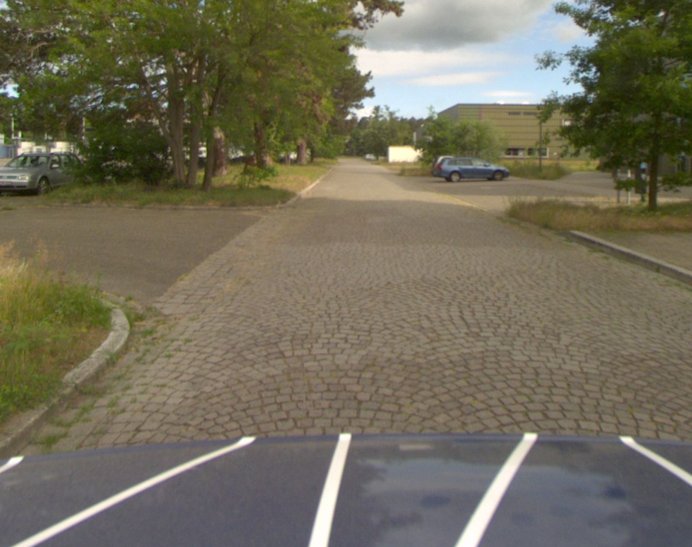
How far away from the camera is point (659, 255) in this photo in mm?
8828

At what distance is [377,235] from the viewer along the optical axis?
1106 centimetres

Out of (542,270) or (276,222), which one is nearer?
(542,270)

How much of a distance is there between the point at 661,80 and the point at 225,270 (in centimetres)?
983

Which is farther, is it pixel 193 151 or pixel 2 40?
pixel 2 40

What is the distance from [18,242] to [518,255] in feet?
28.8

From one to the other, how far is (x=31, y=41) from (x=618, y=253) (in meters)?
22.8

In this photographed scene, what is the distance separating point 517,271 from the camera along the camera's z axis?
7.97 m

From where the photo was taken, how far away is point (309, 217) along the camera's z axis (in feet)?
47.5

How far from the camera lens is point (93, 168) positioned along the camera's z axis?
1716cm

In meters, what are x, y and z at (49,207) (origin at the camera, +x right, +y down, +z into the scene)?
(-8.53, -1.92, 15.72)

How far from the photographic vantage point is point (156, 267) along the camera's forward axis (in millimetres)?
8269

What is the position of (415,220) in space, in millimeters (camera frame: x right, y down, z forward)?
(1728, -1331, 13494)

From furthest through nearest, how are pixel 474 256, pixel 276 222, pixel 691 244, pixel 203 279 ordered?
1. pixel 276 222
2. pixel 691 244
3. pixel 474 256
4. pixel 203 279

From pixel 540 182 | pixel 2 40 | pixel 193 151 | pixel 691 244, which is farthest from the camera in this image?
pixel 540 182

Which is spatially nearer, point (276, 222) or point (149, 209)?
point (276, 222)

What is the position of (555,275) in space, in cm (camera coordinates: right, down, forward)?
(293, 0, 783)

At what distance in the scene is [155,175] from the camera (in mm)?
18157

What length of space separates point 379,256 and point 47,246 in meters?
5.74

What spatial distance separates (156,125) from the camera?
2012cm

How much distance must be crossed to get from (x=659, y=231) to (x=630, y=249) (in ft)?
5.33

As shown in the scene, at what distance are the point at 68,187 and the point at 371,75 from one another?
39446 millimetres

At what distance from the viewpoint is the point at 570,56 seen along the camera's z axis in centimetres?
1268
